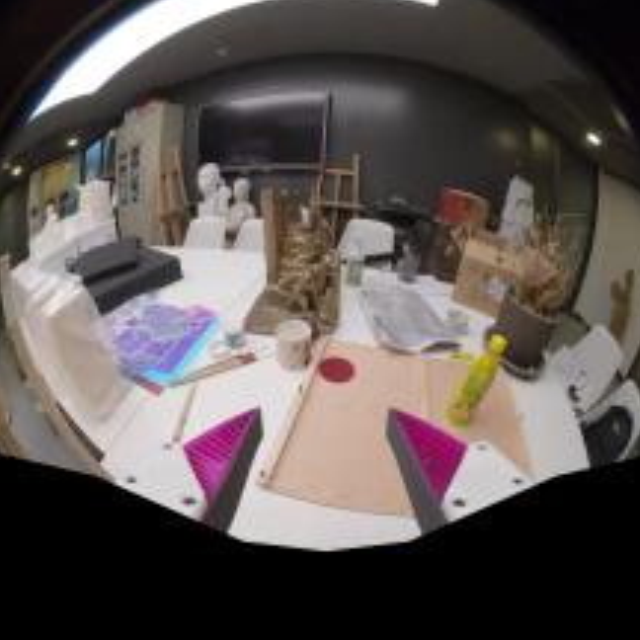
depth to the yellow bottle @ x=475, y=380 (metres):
0.43
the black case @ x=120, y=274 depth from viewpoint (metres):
0.85
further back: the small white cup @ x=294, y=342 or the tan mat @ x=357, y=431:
small white cup
